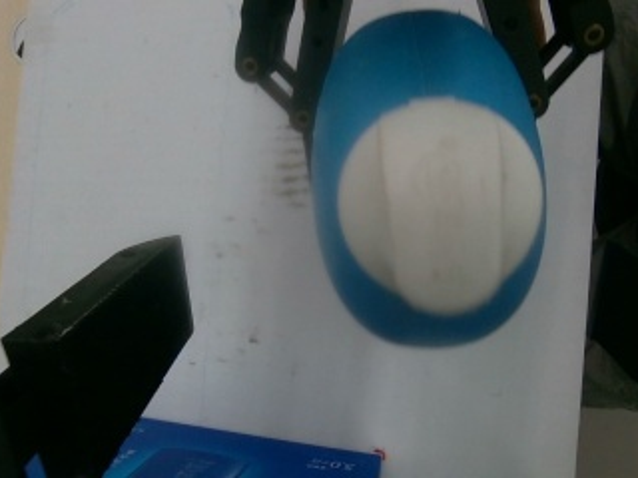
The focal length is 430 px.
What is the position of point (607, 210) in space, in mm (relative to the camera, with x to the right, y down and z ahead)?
(315, -32, 453)

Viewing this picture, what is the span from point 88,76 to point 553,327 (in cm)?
44.8

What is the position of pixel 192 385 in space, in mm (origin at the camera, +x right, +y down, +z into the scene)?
(-105, 123, 368)

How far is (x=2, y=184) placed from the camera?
0.413 meters

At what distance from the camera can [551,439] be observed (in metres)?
0.312

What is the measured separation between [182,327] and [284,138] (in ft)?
0.949

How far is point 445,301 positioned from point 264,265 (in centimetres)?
29.6

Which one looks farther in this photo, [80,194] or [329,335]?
[80,194]

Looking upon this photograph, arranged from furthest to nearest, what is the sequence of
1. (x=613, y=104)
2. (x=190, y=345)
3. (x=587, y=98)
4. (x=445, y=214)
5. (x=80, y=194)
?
1. (x=613, y=104)
2. (x=80, y=194)
3. (x=190, y=345)
4. (x=587, y=98)
5. (x=445, y=214)

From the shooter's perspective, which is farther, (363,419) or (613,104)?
(613,104)

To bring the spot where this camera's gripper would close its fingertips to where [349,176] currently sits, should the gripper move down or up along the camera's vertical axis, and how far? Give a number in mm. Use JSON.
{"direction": "up", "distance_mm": 19}

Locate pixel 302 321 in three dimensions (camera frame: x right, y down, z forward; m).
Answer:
(-0.013, 0.067, 0.353)

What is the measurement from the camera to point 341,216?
3.07 inches

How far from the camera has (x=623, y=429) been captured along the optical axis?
2.799ft

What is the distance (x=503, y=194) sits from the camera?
69mm

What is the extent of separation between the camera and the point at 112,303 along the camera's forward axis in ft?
0.235

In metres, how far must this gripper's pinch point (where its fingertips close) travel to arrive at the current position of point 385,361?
0.245

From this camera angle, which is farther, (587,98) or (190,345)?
(190,345)

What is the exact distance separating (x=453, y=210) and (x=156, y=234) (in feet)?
1.151

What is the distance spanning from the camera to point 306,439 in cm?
34.7

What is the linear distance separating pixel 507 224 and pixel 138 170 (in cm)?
37.4

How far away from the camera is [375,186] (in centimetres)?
7.3

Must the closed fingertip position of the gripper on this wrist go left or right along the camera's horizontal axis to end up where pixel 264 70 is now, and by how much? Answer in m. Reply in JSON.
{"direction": "left", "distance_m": 0.033}

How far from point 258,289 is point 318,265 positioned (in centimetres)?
5.4

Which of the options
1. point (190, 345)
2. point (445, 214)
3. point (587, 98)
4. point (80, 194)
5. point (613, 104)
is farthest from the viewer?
point (613, 104)

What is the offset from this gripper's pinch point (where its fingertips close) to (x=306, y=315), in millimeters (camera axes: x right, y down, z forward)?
(-27, 55, 239)

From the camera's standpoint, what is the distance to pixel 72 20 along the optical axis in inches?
16.05
